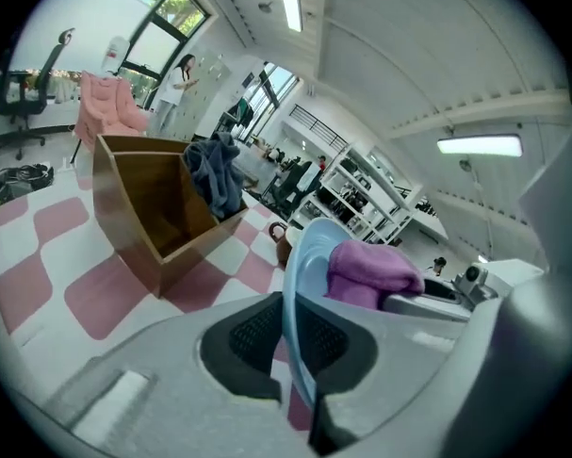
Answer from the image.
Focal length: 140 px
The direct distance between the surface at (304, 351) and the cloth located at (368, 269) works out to 0.3 feet.
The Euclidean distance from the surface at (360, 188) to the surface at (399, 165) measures 5.0 feet.
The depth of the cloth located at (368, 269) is 0.3 feet.
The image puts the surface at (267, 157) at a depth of 15.3 feet.
